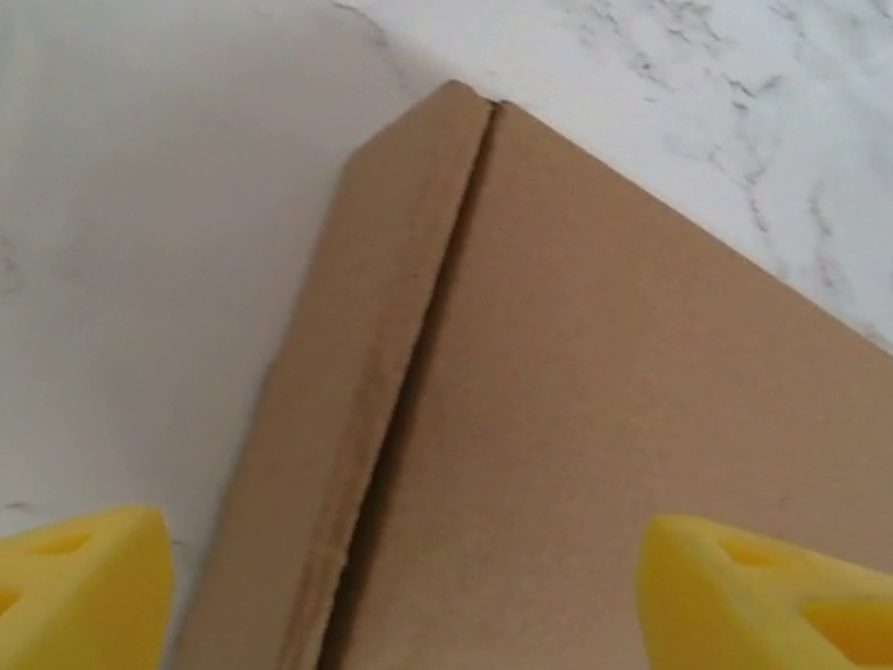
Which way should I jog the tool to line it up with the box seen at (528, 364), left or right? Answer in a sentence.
With the gripper as reference, the box sits to the right.

